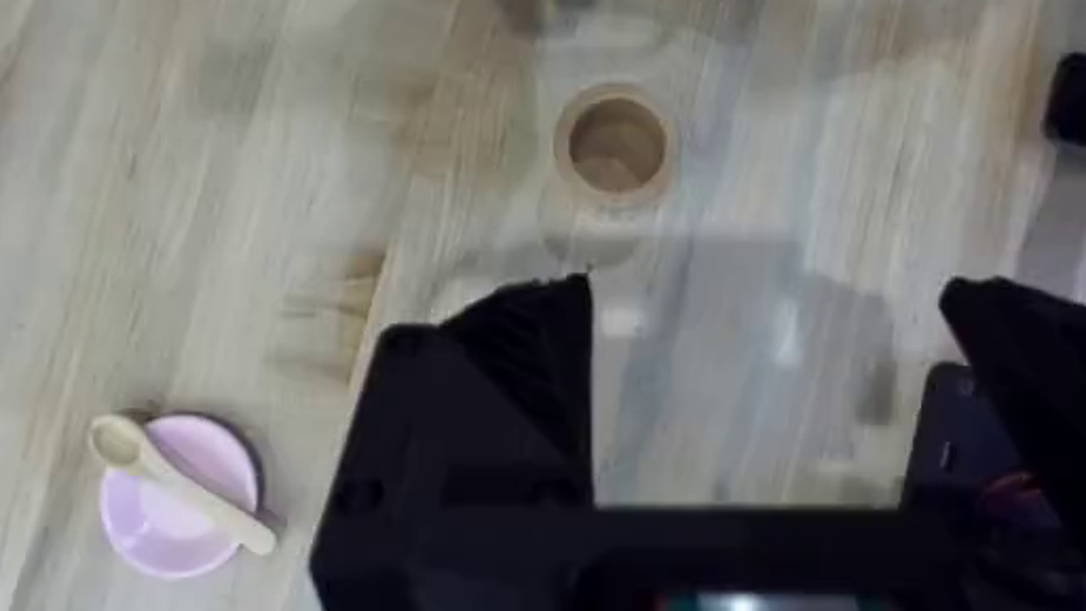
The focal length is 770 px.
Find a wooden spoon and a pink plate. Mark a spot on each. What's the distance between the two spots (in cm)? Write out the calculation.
Wooden spoon: at (184, 483), depth ≈ 37.5 cm
Pink plate: at (203, 527), depth ≈ 38.5 cm
Offset across the image ≈ 2.6 cm
Depth offset = 38.5 - 37.5 = 1.0 cm
Straight-line distance = sqrt(offset across the image^2 + depth offset^2) = sqrt(2.6^2 + 1.0^2) = 2.8 cm
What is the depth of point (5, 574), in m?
0.391
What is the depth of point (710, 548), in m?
0.085
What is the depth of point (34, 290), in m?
0.405
